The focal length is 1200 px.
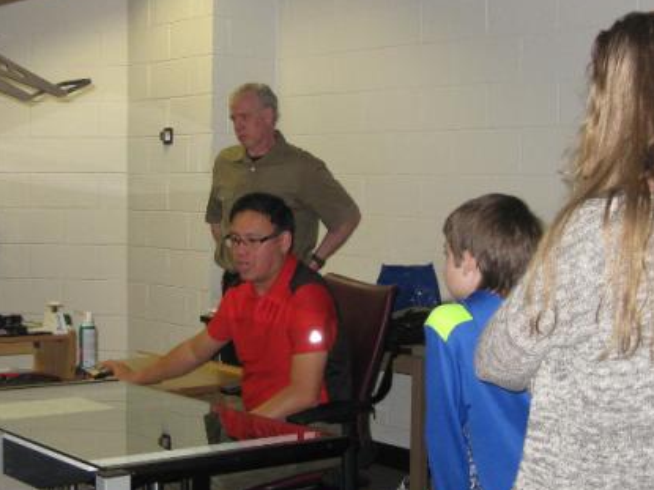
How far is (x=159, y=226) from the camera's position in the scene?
257 inches

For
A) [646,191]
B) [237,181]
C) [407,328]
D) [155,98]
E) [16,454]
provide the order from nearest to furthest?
[646,191], [16,454], [407,328], [237,181], [155,98]

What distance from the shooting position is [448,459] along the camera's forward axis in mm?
1976

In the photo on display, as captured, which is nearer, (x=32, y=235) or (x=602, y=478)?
(x=602, y=478)

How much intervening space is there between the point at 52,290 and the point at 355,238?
201 centimetres

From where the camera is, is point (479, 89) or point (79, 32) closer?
point (479, 89)

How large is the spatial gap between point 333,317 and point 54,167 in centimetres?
371

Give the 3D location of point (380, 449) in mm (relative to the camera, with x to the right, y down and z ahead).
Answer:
(251, 960, 5636)

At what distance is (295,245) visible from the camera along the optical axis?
5296 millimetres

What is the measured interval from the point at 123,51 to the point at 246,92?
5.65 feet

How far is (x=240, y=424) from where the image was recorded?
2659 mm

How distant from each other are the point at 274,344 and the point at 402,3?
8.29 ft

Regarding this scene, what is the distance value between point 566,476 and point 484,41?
151 inches

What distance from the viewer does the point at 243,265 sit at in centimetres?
355

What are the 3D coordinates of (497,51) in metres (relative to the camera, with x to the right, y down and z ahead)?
(0.71, -0.81, 5.09)

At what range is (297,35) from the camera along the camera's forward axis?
614cm

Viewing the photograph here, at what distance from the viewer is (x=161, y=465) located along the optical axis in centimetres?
223

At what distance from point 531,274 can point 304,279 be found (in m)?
2.03

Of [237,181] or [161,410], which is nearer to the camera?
[161,410]

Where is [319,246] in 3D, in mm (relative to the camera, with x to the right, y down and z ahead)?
(-35, 7, 5302)

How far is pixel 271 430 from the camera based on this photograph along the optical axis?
102 inches

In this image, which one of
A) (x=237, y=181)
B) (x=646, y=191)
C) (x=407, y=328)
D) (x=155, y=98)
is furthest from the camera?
(x=155, y=98)

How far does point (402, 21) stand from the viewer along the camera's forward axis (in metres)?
5.54
